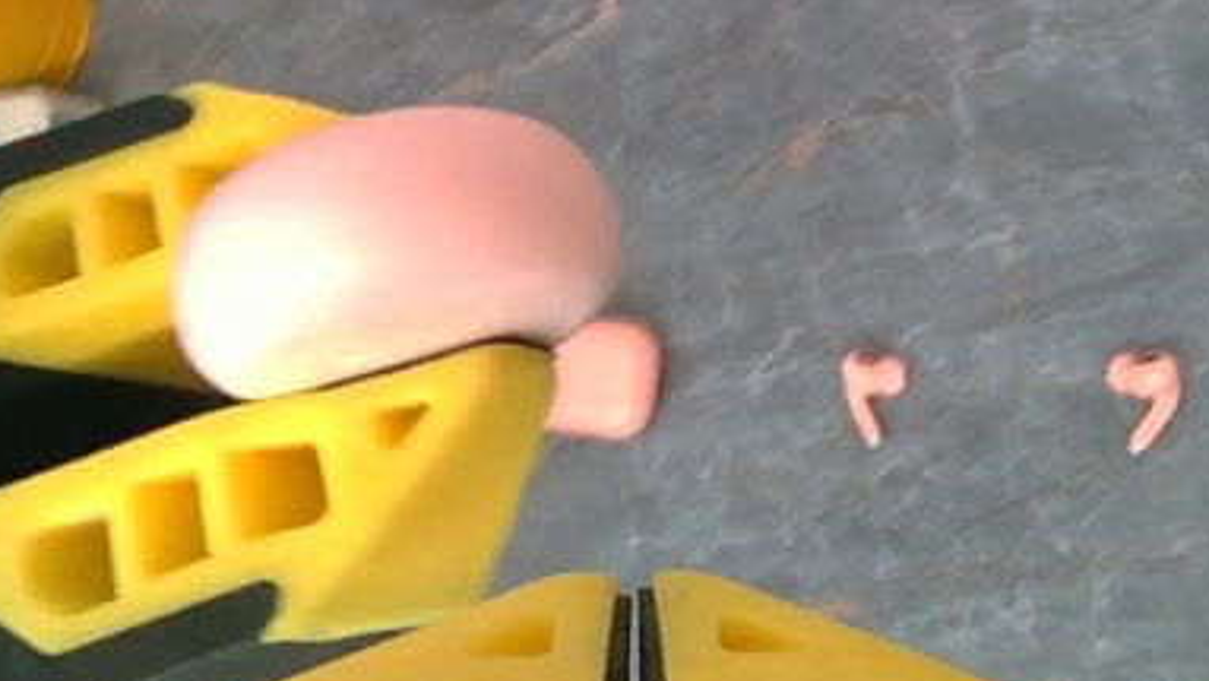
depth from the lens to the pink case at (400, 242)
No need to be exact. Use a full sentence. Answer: The depth of the pink case at (400, 242) is 12 cm.
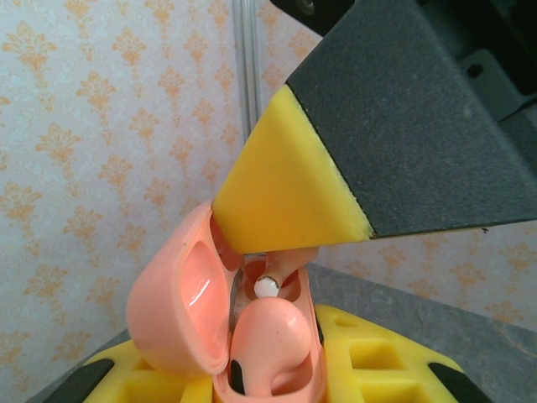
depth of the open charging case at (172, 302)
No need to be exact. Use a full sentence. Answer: The depth of the open charging case at (172, 302) is 5 cm.
